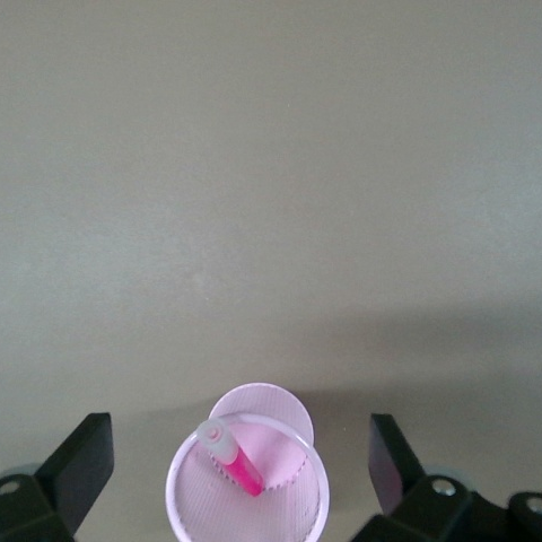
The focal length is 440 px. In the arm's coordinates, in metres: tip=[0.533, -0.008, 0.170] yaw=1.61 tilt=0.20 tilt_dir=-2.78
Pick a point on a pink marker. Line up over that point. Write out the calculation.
Pink marker: pixel (216, 437)
Going straight down, the gripper lands at: (271, 380)
Offset right in the image ~ -0.022 m
Offset up in the image ~ -0.015 m
Image right, in the arm's axes = (cos(yaw), sin(yaw)) = (cos(1.61), sin(1.61)) = (-0.039, 0.999)
Image up, in the arm's axes = (-sin(yaw), cos(yaw)) = (-0.999, -0.039)
Move = offset right * image right + offset up * image up = -0.022 * (-0.039, 0.999) + (-0.015) * (-0.999, -0.039) = (0.016, -0.021) m
Target = tip + move = (0.533, -0.008) + (0.016, -0.021) = (0.549, -0.029) m
Distance to move = sqrt(0.016**2 + (-0.021)**2) = 0.026 m
Lined up to begin with (within 0.02 m)? 0.026 >= 0.02, so no
